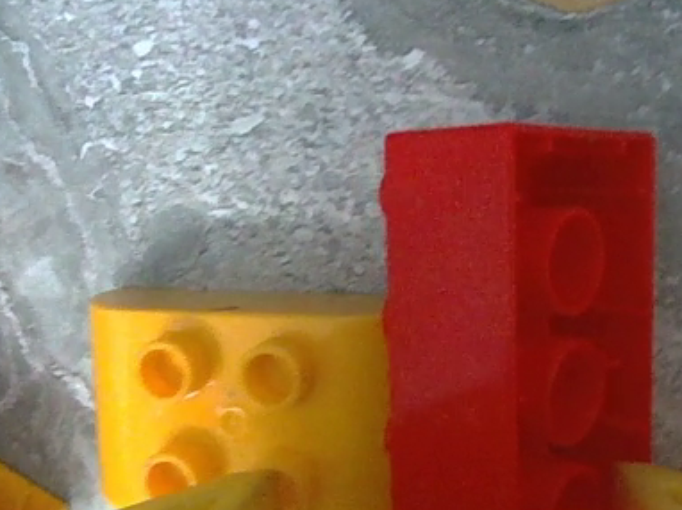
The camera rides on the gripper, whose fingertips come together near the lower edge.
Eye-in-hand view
[request] Shift needed to aim at the red brick at pixel column 523, row 380, excluding any forward motion in cm? A rough figure will do. Say it as you would aloud.
[reply] One centimetre right / three centimetres up.
